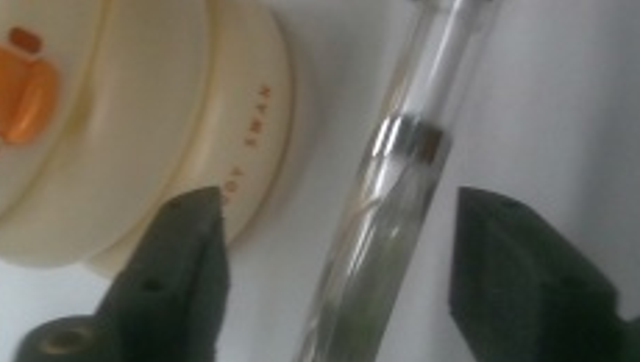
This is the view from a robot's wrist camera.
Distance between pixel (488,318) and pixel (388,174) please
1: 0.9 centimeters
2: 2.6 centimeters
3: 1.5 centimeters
2

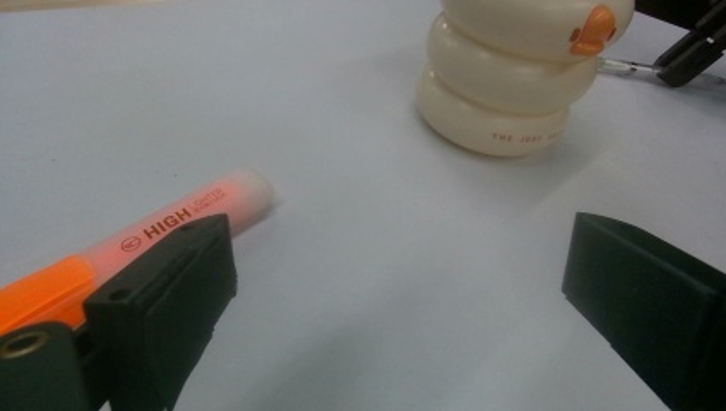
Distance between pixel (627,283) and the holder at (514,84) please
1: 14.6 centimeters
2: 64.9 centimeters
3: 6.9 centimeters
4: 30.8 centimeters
1

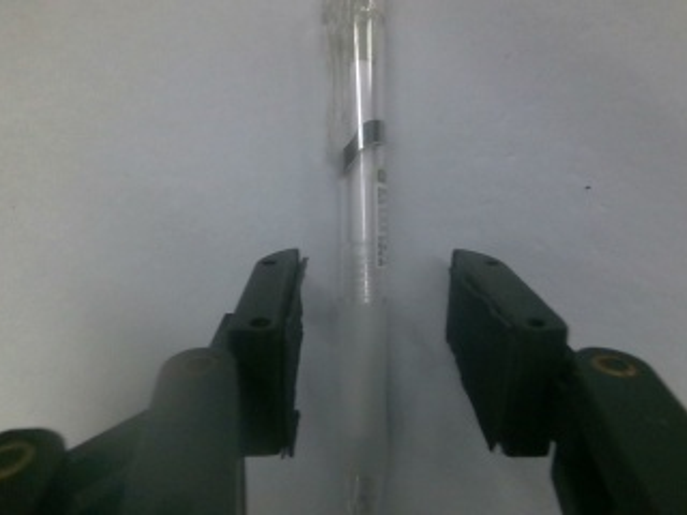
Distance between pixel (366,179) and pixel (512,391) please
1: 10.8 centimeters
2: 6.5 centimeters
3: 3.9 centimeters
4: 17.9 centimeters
2

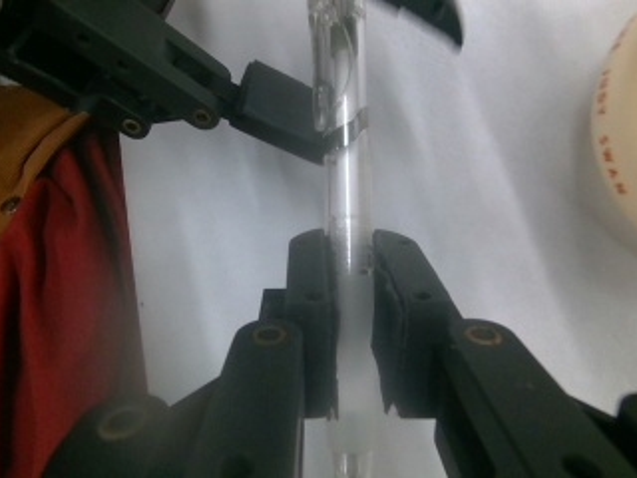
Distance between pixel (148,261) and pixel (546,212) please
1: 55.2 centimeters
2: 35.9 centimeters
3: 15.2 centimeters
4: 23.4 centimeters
3

